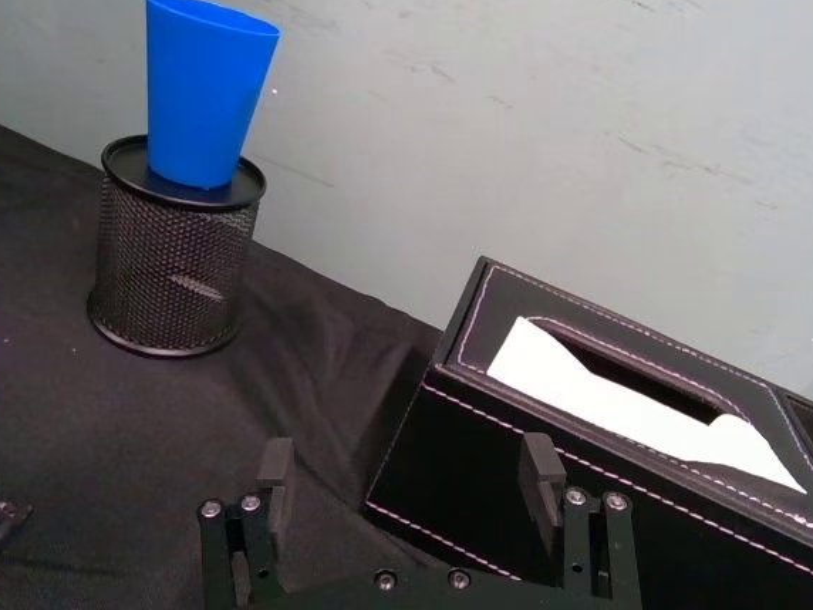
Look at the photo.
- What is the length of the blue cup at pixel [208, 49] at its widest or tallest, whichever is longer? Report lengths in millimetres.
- approx. 94 mm
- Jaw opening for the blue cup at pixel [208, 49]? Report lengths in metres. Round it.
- approx. 0.05 m
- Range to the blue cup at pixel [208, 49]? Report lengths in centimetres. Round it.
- approx. 25 cm
